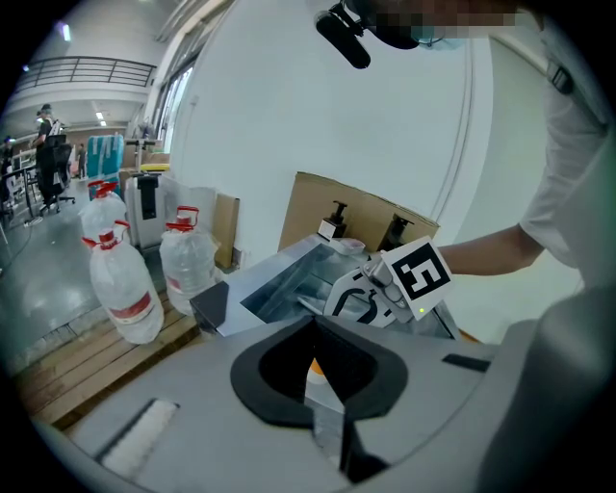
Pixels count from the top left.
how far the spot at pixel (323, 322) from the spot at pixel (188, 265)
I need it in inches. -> 27.5 inches.
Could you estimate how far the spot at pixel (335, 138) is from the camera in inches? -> 20.0 inches.
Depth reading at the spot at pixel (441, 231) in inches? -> 16.8 inches.
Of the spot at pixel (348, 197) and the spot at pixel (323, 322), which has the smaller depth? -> The spot at pixel (323, 322).
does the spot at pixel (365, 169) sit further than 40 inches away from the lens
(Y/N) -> N.
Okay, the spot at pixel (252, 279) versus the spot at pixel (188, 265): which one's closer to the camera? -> The spot at pixel (252, 279).
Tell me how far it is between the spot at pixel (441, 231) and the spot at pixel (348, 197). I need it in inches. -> 14.8 inches.
